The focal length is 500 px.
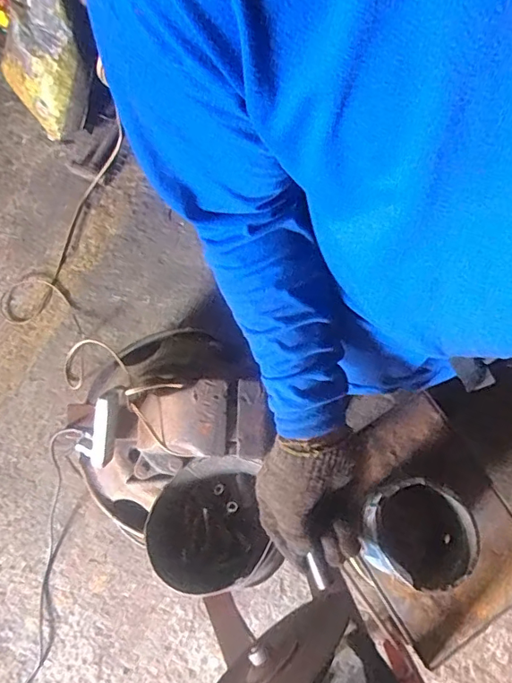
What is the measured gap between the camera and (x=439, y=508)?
1.032 m

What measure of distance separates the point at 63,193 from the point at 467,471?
56.80 inches

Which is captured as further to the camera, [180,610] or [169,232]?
[169,232]

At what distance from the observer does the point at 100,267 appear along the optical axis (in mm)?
1551

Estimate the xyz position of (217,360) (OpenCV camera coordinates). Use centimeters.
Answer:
(-9.3, 4.7, 123.3)

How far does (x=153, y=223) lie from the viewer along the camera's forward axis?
1.589 meters

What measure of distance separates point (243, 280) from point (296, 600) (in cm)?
112.3

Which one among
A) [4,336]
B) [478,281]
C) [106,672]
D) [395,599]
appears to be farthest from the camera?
[4,336]

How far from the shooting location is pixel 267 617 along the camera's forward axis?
1.290 meters

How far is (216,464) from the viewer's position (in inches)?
39.56

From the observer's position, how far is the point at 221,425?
2.699 feet

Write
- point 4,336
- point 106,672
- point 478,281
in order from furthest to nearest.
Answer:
point 4,336
point 106,672
point 478,281

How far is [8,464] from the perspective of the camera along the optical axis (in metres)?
1.390

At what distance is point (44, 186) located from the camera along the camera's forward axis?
1.648m

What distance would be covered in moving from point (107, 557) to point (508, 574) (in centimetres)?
96.9

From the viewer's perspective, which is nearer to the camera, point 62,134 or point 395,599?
point 395,599

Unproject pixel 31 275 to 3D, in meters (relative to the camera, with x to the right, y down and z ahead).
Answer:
(-0.696, -0.204, 1.561)

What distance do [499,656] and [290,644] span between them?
1105 millimetres

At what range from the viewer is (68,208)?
1.609 meters

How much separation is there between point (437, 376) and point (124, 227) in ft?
4.042

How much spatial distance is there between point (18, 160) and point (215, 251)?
1.549m

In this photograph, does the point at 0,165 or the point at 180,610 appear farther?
the point at 0,165

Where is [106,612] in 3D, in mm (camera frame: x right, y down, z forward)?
(-391, 706, 1312)
